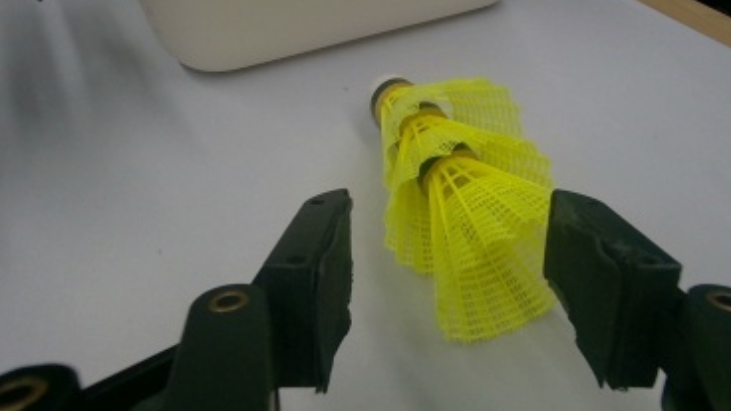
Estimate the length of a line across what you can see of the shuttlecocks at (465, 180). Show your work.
Actual size ≈ 10.1 cm
Endpoints: (455, 81), (482, 339)
Apparent size = √((482 − 455)² + (339 − 81)²) = 259 px
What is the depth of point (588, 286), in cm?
8.1
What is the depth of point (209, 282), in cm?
16.7
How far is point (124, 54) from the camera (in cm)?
25.4
